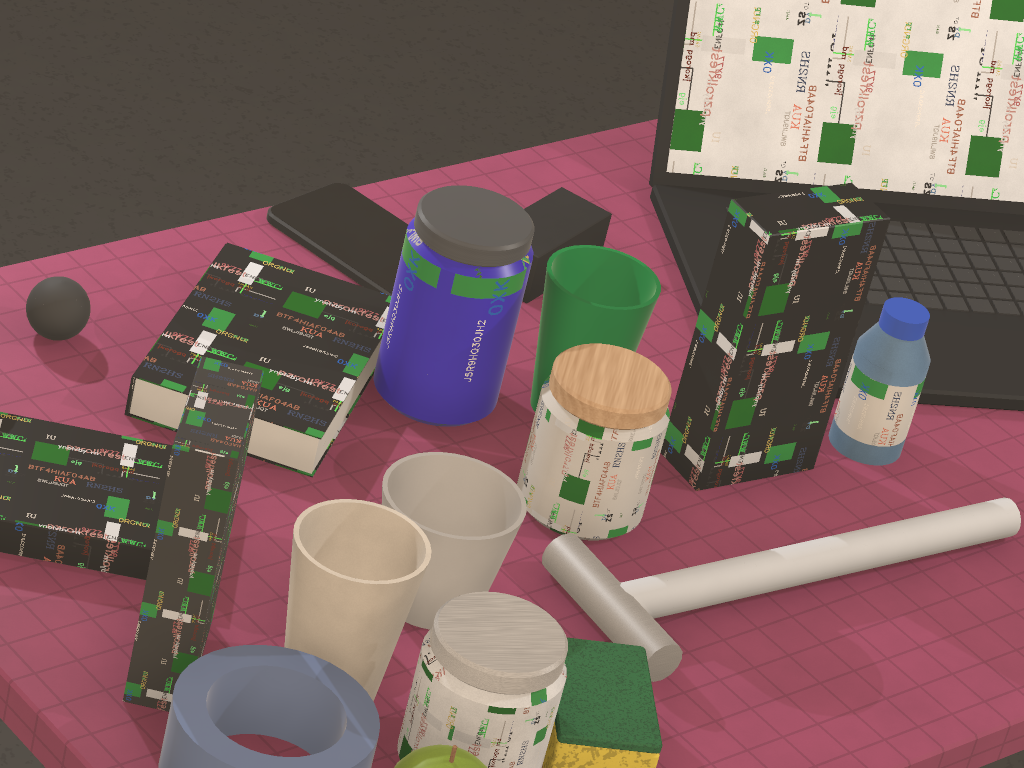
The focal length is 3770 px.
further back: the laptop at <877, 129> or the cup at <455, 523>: The laptop
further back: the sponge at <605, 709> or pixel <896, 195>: Pixel <896, 195>
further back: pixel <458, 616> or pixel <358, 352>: Pixel <358, 352>
